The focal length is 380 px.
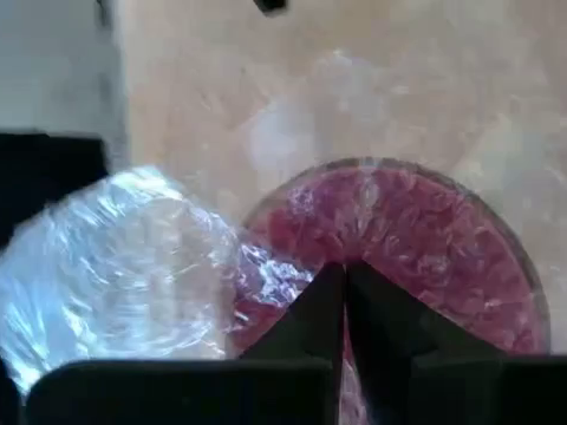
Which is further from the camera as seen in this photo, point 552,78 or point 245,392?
point 552,78

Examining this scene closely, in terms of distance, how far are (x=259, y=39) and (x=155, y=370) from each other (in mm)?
218

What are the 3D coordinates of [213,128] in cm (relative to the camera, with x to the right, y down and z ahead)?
(-4.1, -5.0, 22.9)

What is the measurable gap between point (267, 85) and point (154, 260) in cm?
12.4

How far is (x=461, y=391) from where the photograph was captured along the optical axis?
0.04m

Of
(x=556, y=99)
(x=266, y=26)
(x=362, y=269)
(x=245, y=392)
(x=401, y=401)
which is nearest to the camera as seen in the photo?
(x=245, y=392)

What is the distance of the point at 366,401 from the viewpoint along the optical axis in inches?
3.20

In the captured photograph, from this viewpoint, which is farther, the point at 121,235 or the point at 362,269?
the point at 121,235

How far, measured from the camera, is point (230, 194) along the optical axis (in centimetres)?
22.2

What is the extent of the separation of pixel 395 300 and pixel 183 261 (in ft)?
0.59

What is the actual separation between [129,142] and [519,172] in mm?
227

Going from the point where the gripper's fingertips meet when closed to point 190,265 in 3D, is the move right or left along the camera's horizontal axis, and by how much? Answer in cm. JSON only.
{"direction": "left", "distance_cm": 7.4}

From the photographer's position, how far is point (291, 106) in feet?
0.69

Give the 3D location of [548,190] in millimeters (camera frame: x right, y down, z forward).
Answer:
(116, -10, 158)

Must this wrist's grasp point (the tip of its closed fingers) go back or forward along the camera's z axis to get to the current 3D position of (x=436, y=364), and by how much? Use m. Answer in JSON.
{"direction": "back", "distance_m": 0.058}

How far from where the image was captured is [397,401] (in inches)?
2.45

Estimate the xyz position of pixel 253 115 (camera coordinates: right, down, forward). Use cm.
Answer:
(-1.7, -5.5, 21.8)

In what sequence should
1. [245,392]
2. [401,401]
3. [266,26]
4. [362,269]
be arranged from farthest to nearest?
[266,26], [362,269], [401,401], [245,392]

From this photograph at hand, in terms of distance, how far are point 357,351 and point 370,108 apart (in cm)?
13.7

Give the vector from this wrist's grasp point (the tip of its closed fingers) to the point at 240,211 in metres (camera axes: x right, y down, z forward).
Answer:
(-0.043, -0.019, 0.112)

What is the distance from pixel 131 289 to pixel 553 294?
0.22 metres

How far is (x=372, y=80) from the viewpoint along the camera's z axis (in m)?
0.19

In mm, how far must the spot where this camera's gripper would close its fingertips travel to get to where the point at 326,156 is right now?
104

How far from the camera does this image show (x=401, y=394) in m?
0.06

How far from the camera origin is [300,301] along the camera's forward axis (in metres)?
0.08

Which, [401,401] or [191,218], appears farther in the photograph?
[191,218]

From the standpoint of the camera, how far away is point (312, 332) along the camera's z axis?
64 millimetres
